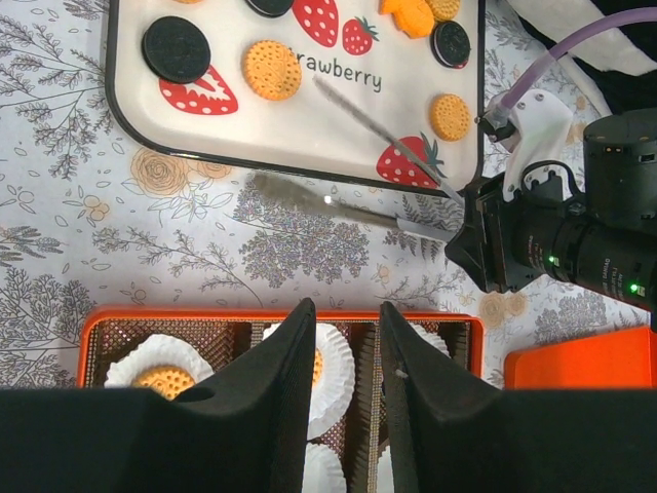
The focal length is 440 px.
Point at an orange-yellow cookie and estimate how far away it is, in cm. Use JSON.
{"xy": [272, 71], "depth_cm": 36.2}
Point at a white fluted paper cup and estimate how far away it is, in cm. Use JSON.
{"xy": [333, 389], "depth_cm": 37.2}
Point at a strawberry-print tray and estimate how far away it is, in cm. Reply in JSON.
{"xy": [206, 120], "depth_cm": 33.9}
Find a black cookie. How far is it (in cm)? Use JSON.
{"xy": [176, 50], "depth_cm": 32.0}
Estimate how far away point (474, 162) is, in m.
0.482
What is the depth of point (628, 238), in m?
0.266
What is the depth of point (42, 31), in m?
0.290
